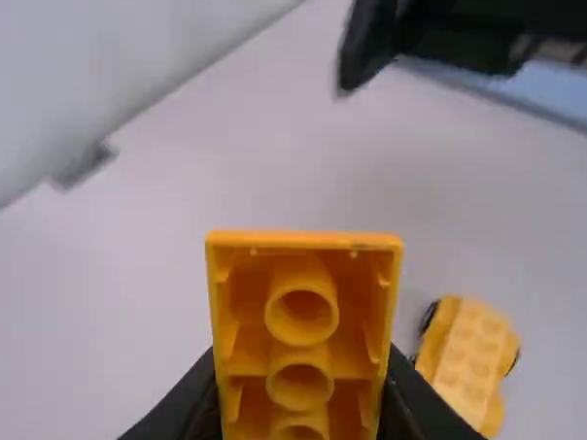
Prompt: For this image, determine the depth of the spot at pixel [442, 324]. Reply in plain English.
Response: The spot at pixel [442, 324] is at a depth of 254 millimeters.

Prompt: In terms of depth, which comes first from the camera: the spot at pixel [363, 72] or the spot at pixel [469, 28]? Reply in plain English.
Response: Of the spot at pixel [363, 72] and the spot at pixel [469, 28], the camera is closer to the spot at pixel [363, 72].

Prompt: How far from the camera would you say the spot at pixel [336, 356] is? Reply in plain English.
Response: From the lens, the spot at pixel [336, 356] is about 71 millimeters away.

Prompt: From where the camera is, is the spot at pixel [535, 430] the more distant one compared to the spot at pixel [469, 51]? (yes/no)
Response: Yes

Prompt: Looking at this photo, what's the depth of the spot at pixel [217, 27]? Reply in plain English.
Response: From the lens, the spot at pixel [217, 27] is about 512 millimeters away.

Prompt: If you measured straight from the spot at pixel [535, 430] to the spot at pixel [363, 72] with a ruler, what would you get? Reply in plain English.
Response: The real-world distance between the spot at pixel [535, 430] and the spot at pixel [363, 72] is approximately 257 millimeters.

